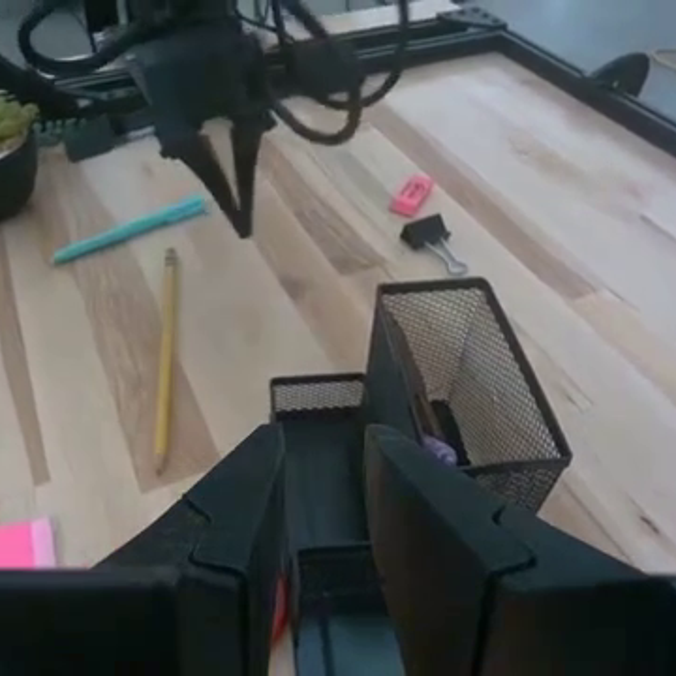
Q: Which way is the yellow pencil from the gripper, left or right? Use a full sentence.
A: In this image, the yellow pencil sits on the gripper's left.
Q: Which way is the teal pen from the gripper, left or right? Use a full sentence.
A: In this image, the teal pen sits on the gripper's left.
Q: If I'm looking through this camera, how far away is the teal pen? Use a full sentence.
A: In camera coordinates, the teal pen has a depth of 49.4 cm.
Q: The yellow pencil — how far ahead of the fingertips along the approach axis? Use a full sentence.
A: Along the gripper's pointing direction, the yellow pencil lies ahead of the fingertips by 35.8 cm.
